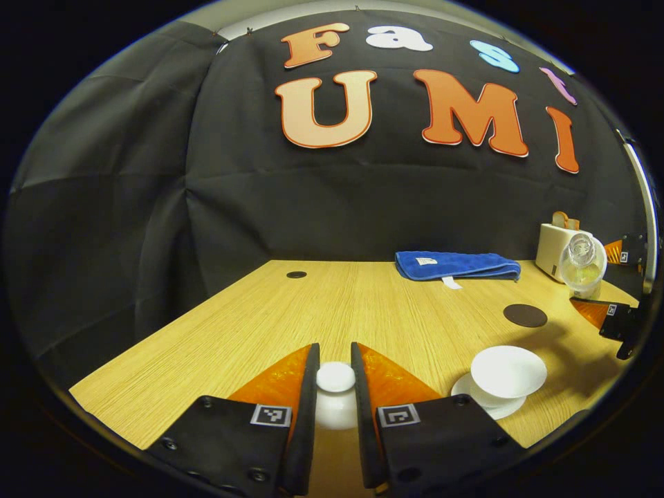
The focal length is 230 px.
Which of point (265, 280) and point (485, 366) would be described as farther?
point (265, 280)

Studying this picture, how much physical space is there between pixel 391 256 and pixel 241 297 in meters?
0.480

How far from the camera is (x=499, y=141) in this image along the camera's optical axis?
0.455 meters

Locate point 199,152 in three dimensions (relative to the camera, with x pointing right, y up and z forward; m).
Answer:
(-0.459, 0.384, 0.601)

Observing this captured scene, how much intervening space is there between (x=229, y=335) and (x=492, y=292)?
1.903 feet

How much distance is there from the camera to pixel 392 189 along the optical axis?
633 millimetres

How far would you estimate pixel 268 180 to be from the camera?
66.9cm

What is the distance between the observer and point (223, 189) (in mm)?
651

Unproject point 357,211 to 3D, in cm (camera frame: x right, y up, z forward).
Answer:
(7.8, 13.0, 67.2)

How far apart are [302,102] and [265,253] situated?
0.608m

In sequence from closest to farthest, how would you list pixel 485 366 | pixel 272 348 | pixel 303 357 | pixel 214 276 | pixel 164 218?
pixel 303 357
pixel 485 366
pixel 272 348
pixel 164 218
pixel 214 276

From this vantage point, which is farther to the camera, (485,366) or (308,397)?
(485,366)

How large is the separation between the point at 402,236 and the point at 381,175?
0.227 metres

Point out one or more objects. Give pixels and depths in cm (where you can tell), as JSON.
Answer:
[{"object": "folded blue towel", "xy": [457, 265], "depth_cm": 57.0}, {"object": "white toaster-like appliance", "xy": [554, 250]}, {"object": "white teacup lid", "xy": [335, 377], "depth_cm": 10.3}, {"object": "water bottle", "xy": [582, 266]}, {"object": "dark round coaster", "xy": [525, 315]}, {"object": "wooden table", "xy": [331, 304], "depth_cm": 45.3}]

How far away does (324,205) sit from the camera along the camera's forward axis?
0.678 meters

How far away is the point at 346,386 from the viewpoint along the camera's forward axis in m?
0.095

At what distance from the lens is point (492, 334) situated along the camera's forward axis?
0.274m

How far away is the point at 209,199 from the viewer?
2.138 ft
